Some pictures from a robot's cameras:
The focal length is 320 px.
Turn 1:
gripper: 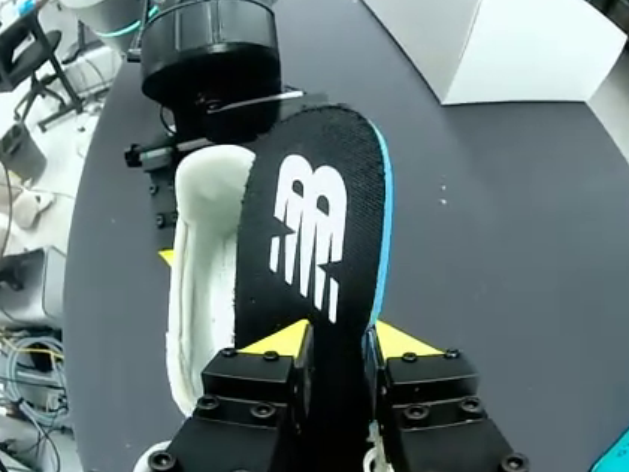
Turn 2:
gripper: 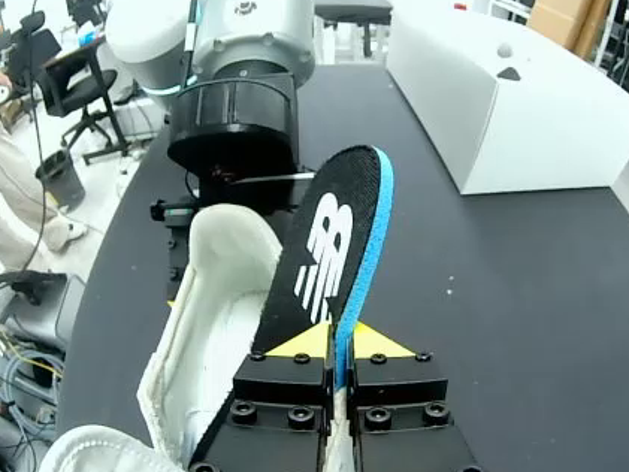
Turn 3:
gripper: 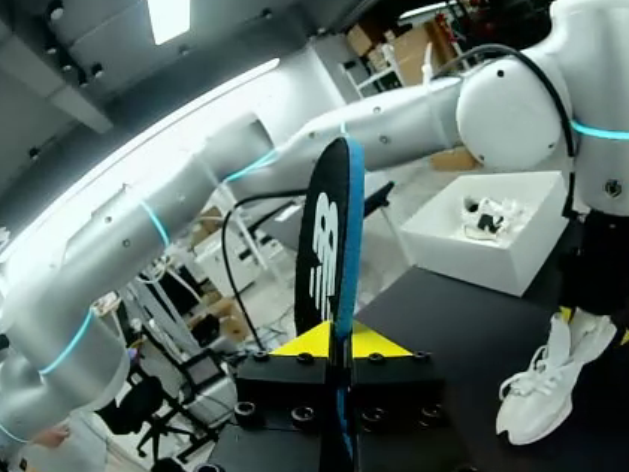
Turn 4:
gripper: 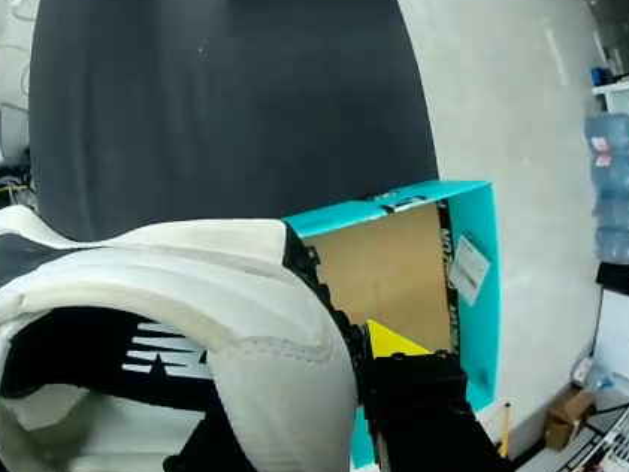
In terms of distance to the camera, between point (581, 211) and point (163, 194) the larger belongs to point (581, 211).
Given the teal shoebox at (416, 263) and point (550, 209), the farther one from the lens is point (550, 209).
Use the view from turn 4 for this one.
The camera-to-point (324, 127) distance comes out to 47 cm.
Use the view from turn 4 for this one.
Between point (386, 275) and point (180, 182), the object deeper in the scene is point (386, 275).
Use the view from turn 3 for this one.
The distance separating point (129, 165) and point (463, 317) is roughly 480 cm.
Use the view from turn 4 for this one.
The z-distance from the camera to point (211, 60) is 42 cm.
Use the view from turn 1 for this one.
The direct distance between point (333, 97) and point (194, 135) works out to 18 cm.
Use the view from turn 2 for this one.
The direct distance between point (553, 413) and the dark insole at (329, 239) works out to 24 cm.
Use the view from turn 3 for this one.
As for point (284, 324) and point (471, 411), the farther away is point (284, 324).
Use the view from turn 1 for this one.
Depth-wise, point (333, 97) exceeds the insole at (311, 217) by 19 cm.
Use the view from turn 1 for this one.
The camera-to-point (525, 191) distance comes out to 26 cm.
